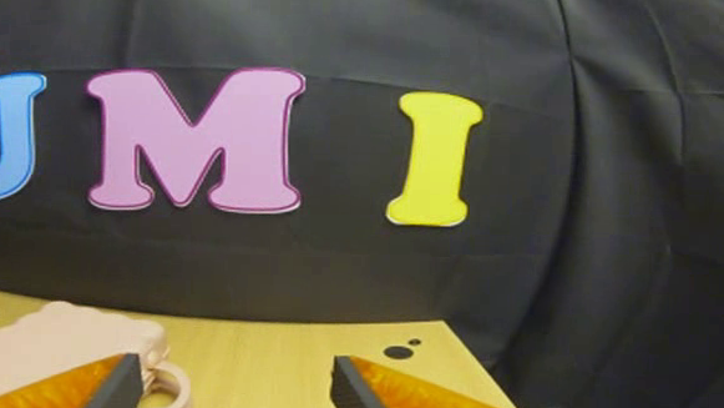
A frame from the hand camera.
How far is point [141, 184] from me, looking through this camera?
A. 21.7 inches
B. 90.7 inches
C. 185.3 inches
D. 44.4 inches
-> A.
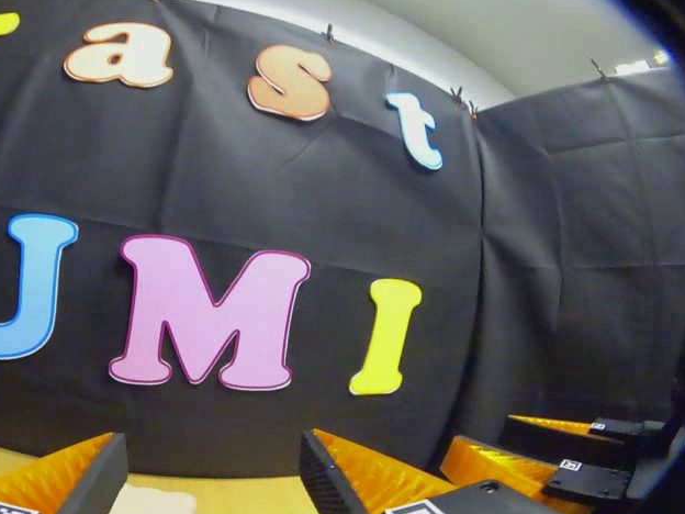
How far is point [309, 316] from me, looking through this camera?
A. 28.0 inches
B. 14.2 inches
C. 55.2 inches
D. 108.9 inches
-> A.
